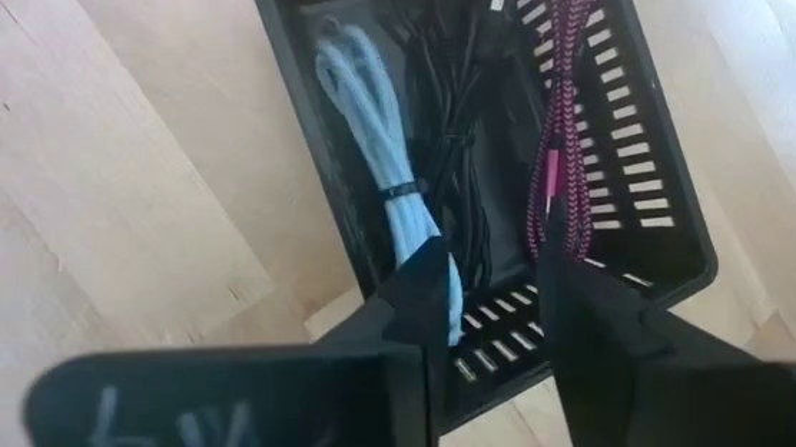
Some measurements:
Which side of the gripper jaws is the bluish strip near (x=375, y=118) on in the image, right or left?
Left
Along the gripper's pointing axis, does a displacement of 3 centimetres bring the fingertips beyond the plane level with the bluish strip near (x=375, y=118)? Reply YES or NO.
NO
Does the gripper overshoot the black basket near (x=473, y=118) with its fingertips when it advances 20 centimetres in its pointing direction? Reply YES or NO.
YES
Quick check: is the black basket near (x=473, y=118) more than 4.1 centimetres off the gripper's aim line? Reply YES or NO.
NO
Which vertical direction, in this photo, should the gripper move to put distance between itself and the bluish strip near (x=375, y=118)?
Down
